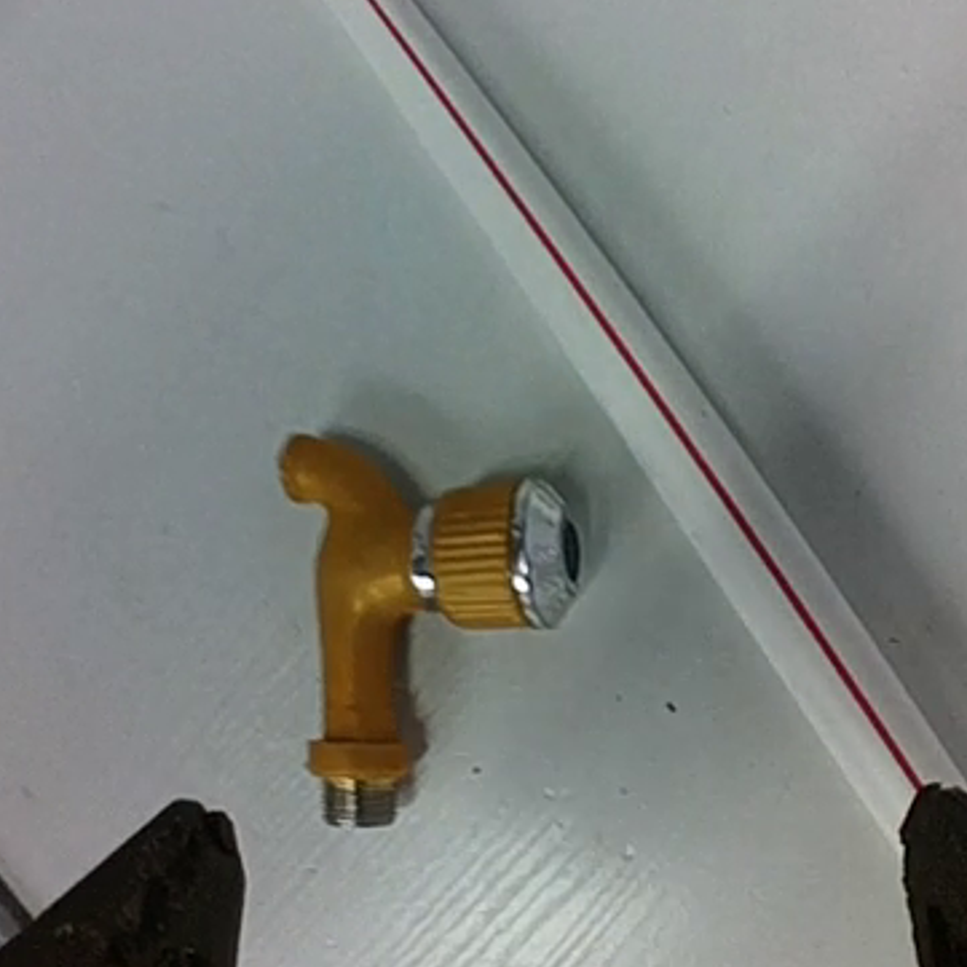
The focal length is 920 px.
Straight-line range from the fingertips to the faucet: 0.130 m.
